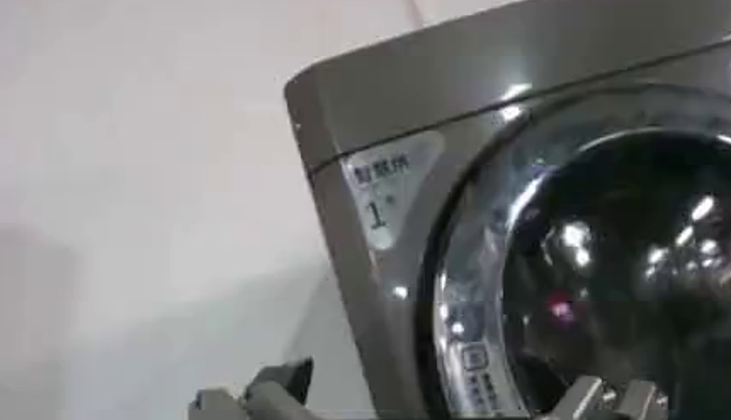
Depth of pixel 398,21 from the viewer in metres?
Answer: Close to 1.68 meters.
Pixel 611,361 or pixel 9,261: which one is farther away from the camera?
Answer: Pixel 9,261 is deeper.
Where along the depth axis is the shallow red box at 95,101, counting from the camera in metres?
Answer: I don't see any shallow red box in this image.
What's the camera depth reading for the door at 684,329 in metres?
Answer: Somewhere near 0.65 meters.
